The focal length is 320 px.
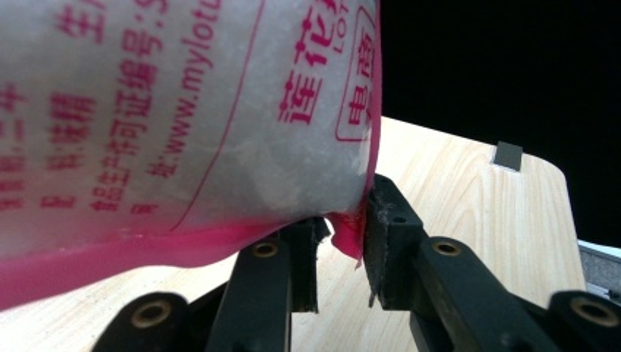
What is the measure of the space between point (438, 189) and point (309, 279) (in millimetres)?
177

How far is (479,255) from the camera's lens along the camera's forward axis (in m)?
0.181

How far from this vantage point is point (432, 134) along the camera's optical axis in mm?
296

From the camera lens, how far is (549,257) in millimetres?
183

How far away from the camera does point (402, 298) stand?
3.21 inches

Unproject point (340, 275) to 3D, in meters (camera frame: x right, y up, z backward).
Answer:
(0.016, -0.051, -0.166)

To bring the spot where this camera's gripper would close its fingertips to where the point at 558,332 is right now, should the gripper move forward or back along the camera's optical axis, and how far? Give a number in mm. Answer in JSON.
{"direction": "back", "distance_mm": 58}

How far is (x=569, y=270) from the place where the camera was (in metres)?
0.175

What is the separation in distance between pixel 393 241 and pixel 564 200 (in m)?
0.225

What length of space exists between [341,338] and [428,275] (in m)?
0.088

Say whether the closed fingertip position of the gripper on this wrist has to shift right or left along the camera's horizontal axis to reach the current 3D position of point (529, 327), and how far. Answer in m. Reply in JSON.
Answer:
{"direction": "right", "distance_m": 0.025}

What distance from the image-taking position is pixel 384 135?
0.964 ft

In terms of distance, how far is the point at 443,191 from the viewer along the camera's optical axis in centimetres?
23.0

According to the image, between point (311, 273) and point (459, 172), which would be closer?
point (311, 273)

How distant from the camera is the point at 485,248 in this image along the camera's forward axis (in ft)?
0.609

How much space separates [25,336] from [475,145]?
323 millimetres

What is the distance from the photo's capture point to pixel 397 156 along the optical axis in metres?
0.267

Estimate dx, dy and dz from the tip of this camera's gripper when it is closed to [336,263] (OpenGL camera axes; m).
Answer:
(0.004, -0.040, -0.059)

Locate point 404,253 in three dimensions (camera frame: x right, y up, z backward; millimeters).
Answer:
(23, -19, -78)

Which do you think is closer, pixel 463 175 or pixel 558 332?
pixel 558 332

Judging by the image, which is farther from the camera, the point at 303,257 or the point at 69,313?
the point at 69,313

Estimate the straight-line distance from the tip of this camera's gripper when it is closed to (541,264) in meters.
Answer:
0.144

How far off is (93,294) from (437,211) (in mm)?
201

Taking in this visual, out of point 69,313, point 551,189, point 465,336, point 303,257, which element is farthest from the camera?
point 551,189

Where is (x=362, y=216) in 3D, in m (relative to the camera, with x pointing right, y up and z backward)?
(0.015, -0.012, -0.094)

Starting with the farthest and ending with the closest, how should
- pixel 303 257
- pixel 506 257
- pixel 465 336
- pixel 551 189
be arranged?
pixel 551 189, pixel 506 257, pixel 303 257, pixel 465 336

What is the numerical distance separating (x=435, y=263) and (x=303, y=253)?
30 mm
